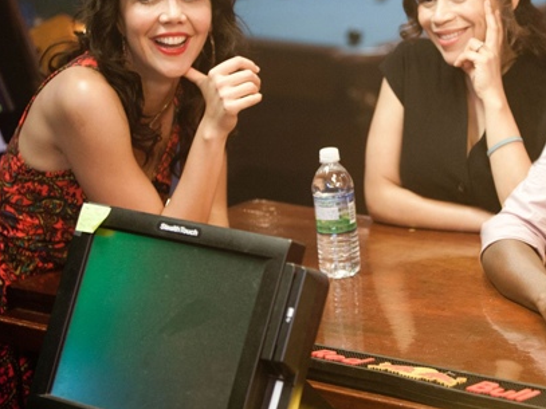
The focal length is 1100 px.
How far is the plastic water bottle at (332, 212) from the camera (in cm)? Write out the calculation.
Edges: (328, 146), (341, 279)
True size ≈ 30.3 cm
Apparent size = √((341 − 328)² + (279 − 146)²) = 134 px
Distance from the camera = focal length × true size / apparent size = 1100 × 30.3 / 134 = 248.7 cm
